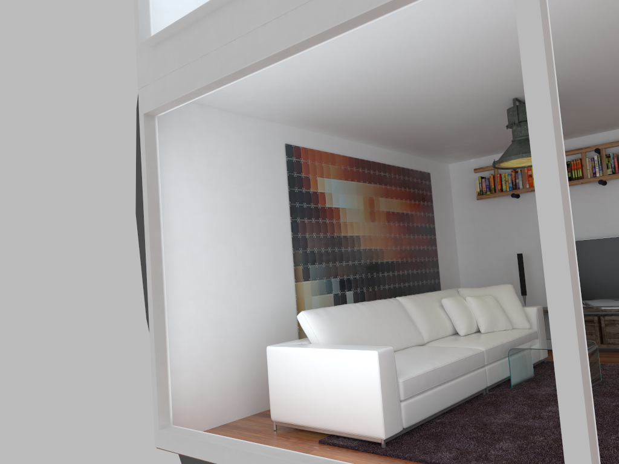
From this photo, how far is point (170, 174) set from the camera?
398 centimetres

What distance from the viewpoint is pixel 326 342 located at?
385 centimetres

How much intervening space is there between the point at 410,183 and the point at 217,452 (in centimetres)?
432

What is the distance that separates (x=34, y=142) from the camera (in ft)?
15.5

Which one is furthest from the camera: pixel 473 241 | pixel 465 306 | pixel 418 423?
pixel 473 241

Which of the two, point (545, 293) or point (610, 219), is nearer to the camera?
point (610, 219)

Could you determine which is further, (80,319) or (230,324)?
(80,319)

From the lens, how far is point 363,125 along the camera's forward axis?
207 inches

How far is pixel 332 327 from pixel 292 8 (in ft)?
7.24

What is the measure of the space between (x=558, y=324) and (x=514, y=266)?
17.6 ft

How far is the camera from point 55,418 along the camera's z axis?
4.36 metres

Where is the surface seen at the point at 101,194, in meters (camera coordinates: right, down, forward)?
(-2.05, -0.37, 5.28)

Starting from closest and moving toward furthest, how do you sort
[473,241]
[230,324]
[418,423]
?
[418,423], [230,324], [473,241]

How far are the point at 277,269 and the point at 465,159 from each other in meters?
3.77

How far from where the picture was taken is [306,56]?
349 centimetres

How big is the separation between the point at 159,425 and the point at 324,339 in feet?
4.08

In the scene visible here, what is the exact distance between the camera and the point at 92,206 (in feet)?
17.1

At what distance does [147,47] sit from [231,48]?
36.3 inches

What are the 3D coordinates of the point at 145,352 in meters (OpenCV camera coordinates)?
(-1.61, 1.19, 5.28)

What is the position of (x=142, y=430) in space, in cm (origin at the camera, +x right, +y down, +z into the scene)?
(-153, 182, 492)

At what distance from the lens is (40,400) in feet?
14.2

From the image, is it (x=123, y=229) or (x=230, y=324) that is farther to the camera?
(x=123, y=229)

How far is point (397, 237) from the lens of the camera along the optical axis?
627cm
